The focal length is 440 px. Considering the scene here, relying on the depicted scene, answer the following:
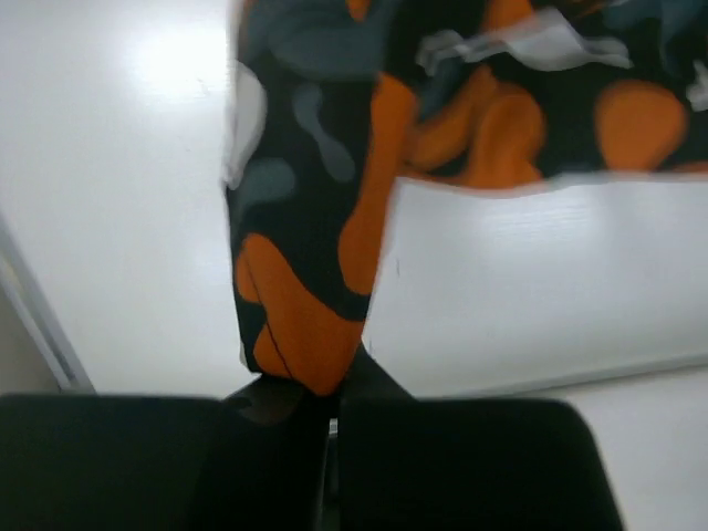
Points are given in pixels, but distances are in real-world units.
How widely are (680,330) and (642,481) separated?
0.240 metres

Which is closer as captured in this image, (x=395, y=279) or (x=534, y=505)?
(x=534, y=505)

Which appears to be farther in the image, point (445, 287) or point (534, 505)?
point (445, 287)

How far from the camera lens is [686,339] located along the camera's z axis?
1.516 feet

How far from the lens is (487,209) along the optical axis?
1.226 ft

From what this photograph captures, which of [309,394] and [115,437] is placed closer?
[115,437]

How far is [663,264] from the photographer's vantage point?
416 millimetres

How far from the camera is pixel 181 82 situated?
0.309 meters

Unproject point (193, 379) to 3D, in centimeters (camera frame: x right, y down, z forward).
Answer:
(-16.0, 10.9, 42.9)

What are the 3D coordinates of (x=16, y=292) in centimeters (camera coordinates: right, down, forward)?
(-29.3, 2.0, 37.3)

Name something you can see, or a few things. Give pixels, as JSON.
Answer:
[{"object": "fabric", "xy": [304, 300]}]

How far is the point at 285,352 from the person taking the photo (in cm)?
10.0

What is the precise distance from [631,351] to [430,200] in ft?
0.955

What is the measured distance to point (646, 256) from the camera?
410 mm

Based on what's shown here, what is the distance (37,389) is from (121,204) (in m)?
0.221

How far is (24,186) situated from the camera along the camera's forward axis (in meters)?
0.333

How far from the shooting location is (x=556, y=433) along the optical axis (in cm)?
3.2

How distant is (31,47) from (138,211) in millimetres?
127
